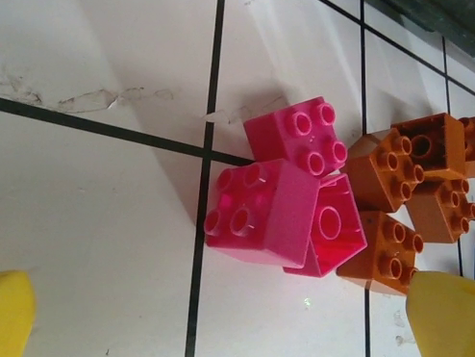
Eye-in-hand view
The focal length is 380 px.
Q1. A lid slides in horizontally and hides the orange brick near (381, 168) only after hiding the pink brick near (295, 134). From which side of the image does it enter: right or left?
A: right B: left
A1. B: left

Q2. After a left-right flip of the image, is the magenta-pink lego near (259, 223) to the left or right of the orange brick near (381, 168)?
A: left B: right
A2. B: right

